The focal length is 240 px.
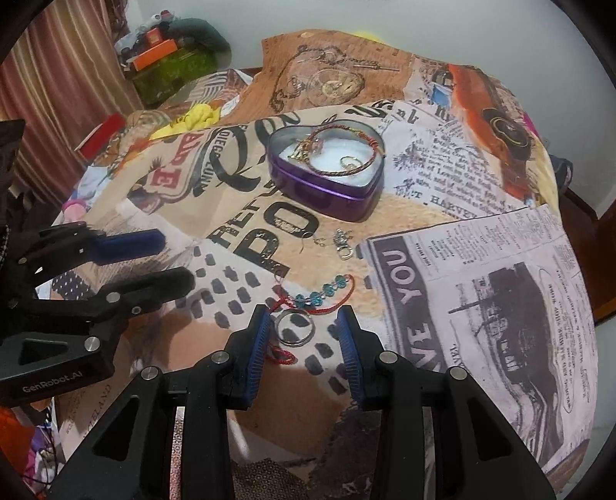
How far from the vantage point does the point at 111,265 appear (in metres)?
0.16

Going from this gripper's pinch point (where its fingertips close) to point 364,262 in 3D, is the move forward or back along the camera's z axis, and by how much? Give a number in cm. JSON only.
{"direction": "forward", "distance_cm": 2.6}

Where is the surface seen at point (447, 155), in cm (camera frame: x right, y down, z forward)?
(15.8, -10.5, 20.3)

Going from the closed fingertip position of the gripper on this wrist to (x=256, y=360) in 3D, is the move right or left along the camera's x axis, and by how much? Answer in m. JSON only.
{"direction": "left", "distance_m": 0.017}

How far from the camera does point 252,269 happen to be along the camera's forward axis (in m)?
0.15

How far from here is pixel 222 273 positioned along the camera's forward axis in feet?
0.49

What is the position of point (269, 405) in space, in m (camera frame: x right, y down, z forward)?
(-0.015, 0.074, 0.098)

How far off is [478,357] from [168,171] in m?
0.34

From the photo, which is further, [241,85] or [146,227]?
[241,85]

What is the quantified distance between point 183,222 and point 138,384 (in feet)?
0.55

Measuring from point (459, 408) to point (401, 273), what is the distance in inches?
4.11

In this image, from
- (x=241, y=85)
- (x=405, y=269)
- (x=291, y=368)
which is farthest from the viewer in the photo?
(x=241, y=85)

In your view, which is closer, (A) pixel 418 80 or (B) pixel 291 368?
(B) pixel 291 368

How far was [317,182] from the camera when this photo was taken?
0.16m

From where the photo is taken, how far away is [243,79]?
0.73 metres

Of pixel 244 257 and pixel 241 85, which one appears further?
pixel 241 85

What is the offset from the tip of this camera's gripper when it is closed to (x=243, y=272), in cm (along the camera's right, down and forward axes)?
(-3.8, -2.4, 2.0)

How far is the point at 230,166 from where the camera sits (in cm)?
25.2

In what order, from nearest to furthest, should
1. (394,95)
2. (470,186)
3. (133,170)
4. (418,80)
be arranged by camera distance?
1. (470,186)
2. (133,170)
3. (394,95)
4. (418,80)

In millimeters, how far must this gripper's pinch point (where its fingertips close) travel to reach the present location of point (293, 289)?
21

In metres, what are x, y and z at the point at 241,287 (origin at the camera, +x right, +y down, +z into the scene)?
(-0.036, 0.021, 0.143)

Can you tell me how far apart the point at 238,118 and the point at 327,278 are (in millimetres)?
488

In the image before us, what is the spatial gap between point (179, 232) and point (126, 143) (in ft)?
2.58

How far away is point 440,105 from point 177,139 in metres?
0.42

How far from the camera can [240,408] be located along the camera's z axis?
0.06 m

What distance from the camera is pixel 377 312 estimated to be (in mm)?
131

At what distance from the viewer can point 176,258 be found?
0.533 feet
